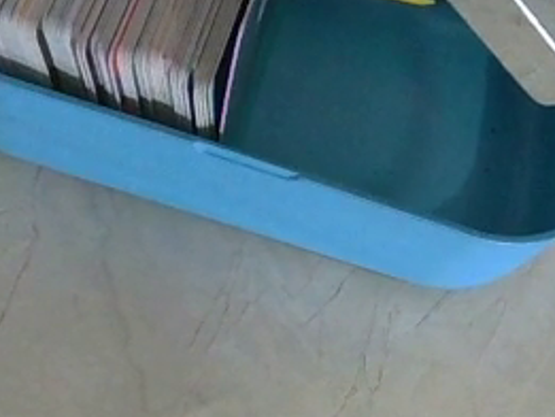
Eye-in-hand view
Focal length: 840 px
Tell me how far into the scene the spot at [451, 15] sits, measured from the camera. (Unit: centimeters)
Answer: around 27.3 cm
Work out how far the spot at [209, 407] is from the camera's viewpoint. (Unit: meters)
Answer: around 0.214 m
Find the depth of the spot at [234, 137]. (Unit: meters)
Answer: around 0.245 m
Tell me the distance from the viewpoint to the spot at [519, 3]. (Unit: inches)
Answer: around 3.9 in
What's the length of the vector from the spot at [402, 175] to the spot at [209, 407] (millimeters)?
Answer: around 92 mm
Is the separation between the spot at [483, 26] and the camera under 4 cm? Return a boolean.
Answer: false
